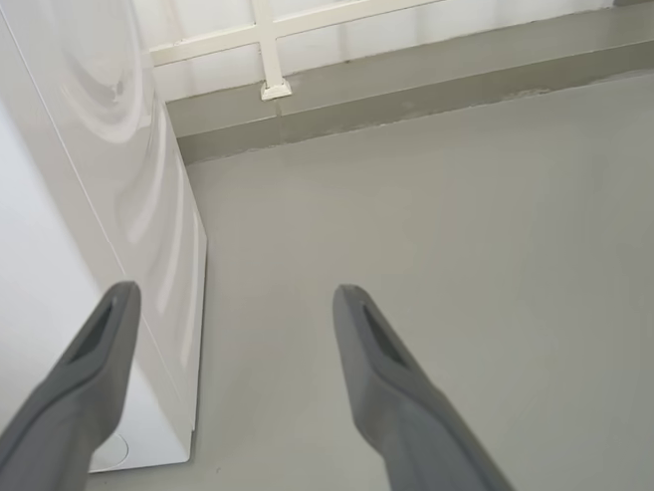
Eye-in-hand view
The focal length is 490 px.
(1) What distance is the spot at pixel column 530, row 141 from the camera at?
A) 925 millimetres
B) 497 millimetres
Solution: A
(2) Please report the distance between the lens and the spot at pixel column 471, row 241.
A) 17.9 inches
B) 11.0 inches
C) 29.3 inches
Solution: C
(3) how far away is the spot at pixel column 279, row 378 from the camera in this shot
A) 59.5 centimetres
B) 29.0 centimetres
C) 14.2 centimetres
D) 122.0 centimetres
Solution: A
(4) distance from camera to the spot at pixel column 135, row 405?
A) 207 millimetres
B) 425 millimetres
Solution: B
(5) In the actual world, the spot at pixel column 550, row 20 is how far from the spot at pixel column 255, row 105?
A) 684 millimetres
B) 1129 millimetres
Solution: A
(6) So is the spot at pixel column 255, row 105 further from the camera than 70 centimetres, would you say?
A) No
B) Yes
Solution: B
